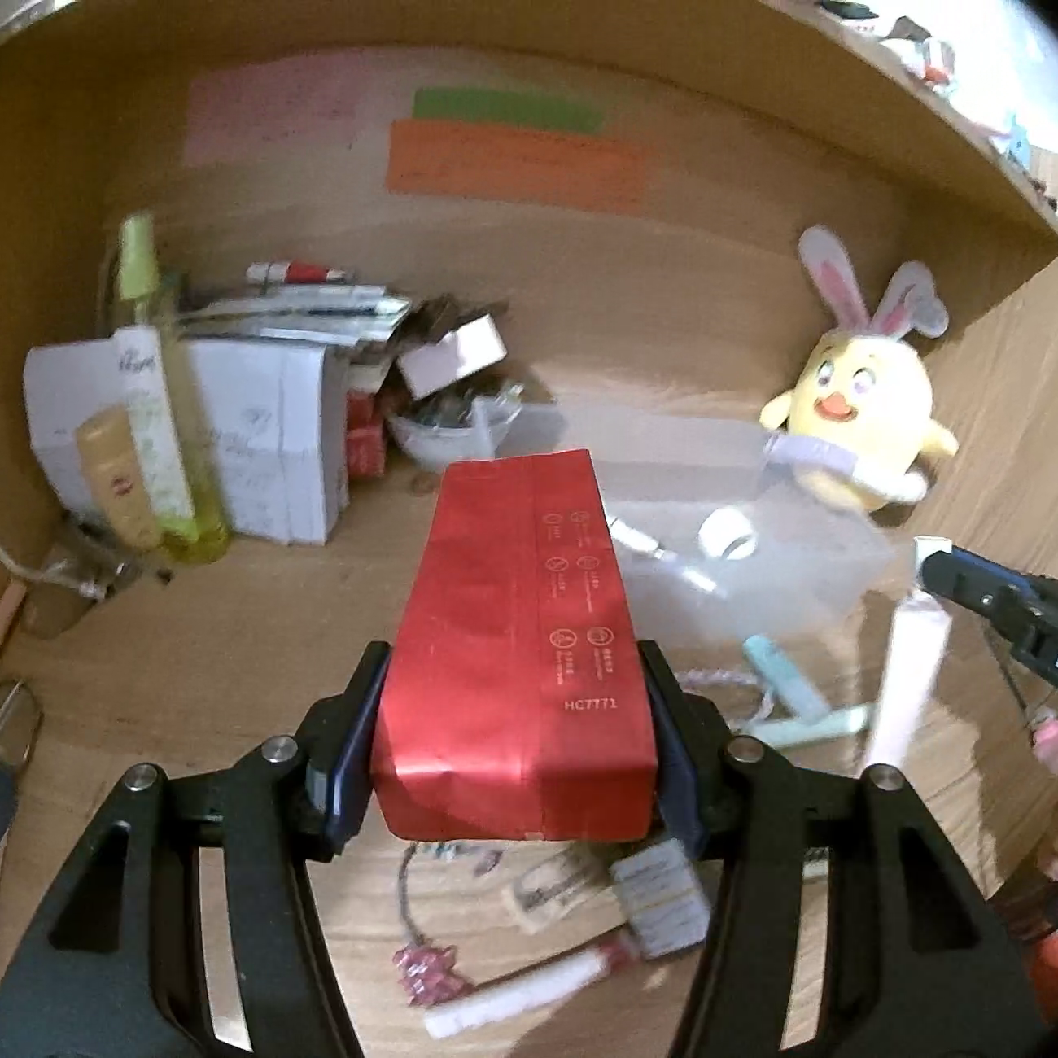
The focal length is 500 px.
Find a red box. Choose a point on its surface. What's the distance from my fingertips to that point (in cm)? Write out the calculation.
Where the fingertips would meet: pixel (511, 657), depth ≈ 13.1 cm
Red box: pixel (512, 706), depth ≈ 9.1 cm
Ahead = object depth - fingertip depth = 9.1 - 13.1 = -4.0 cm
Right of the fingertips ≈ 0.0 cm
Down from the fingertips ≈ 0.0 cm
Total distance = √(ahead² + right² + down²) = √((-4.0)² + 0.0² + 0.0²) = 4.0 cm
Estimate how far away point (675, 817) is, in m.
0.072
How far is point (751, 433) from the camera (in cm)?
36.9
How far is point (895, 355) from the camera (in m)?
0.336
